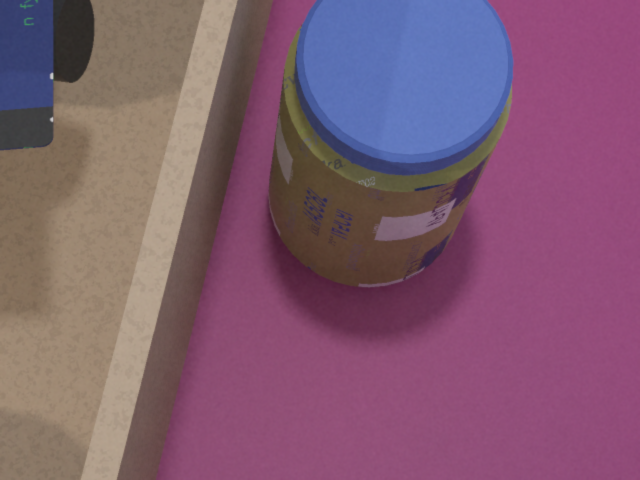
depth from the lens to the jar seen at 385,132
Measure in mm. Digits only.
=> 510
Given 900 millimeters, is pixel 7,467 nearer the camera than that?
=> yes
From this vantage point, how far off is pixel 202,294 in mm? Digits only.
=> 628
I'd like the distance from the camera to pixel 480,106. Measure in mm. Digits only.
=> 515
